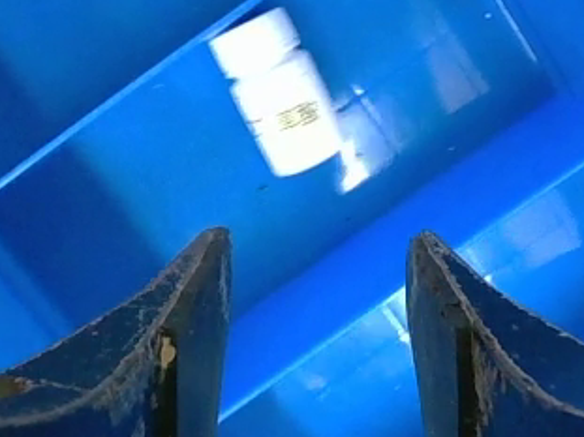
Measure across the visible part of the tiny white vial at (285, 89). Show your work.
Physical size ~ 2.5 cm
Edges: (240, 113), (317, 74)
Size in the image = sqrt((317 - 240)**2 + (113 - 74)**2) = 86 px
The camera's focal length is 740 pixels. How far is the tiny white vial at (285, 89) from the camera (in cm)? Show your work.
Depth = focal length * physical size / size in the image = 740 * 2.5 / 86 = 21.5 cm
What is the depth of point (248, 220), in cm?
24.4
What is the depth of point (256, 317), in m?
0.237
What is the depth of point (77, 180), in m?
0.235
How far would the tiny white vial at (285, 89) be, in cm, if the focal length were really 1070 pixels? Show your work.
Depth = focal length * physical size / size in the image = 1070 * 2.5 / 86 = 31.1 cm
